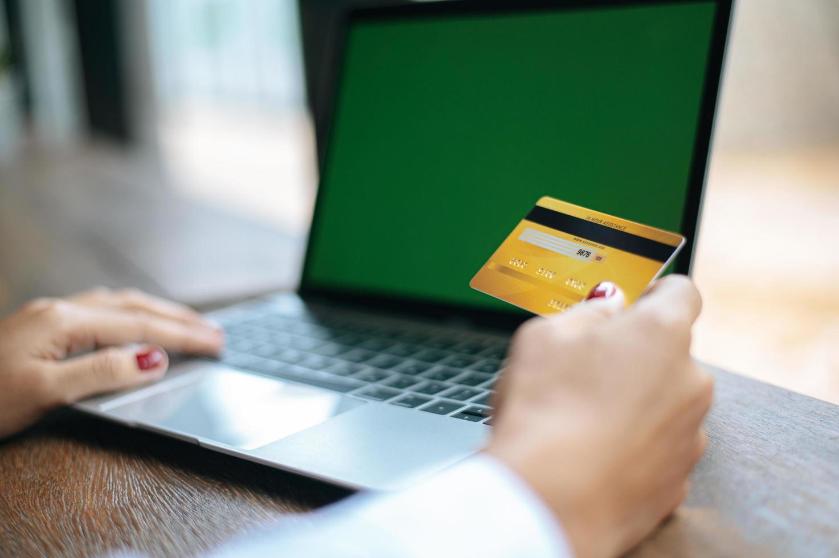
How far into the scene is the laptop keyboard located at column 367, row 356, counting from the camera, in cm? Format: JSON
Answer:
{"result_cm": 55.5}
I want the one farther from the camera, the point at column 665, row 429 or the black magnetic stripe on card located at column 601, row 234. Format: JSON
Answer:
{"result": "black magnetic stripe on card located at column 601, row 234"}
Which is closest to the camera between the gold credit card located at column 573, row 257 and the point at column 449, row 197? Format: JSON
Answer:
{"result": "gold credit card located at column 573, row 257"}
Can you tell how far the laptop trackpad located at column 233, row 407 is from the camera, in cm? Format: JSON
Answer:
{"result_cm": 48.5}
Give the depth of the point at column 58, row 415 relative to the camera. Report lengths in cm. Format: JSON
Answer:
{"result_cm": 51.7}
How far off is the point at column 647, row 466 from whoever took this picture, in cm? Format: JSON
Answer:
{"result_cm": 34.8}
